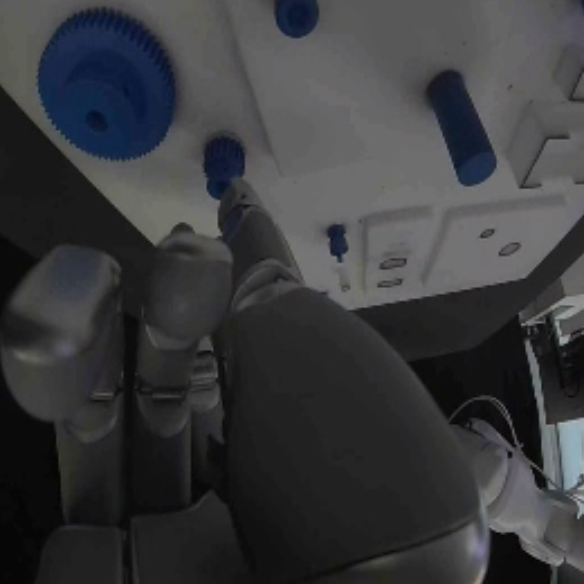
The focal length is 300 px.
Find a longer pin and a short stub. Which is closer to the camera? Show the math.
Longer pin: at (463, 126), depth ≈ 9.3 cm
Short stub: at (293, 3), depth ≈ 7.1 cm
Compare the depths: 7.1 < 9.3
Answer: short stub
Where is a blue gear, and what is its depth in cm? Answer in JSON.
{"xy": [106, 79], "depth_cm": 9.0}
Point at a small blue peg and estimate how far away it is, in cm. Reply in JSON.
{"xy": [221, 167], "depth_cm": 13.8}
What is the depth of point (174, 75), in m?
0.111
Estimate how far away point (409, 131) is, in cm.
12.8
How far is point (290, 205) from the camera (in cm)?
19.3
